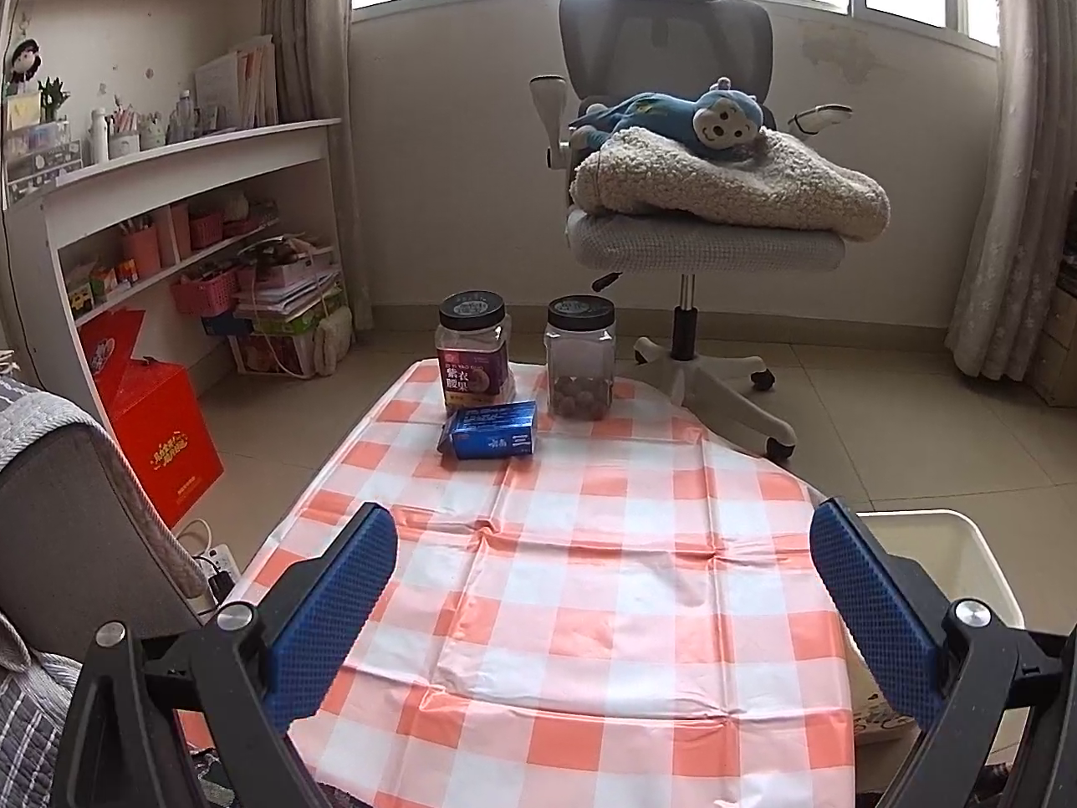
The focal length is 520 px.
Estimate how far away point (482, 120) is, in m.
1.38
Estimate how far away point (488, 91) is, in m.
1.34
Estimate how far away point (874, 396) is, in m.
1.32
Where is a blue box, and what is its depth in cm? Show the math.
Pixel: (496, 432)
Edge pixels: (486, 406), (491, 459)
Size in pixels = sqrt((491 - 486)**2 + (459 - 406)**2) = 53 px
Actual size ~ 7.0 cm
Distance from the camera = focal length * actual size / size in pixels = 520 * 7.0 / 53 = 68.7 cm
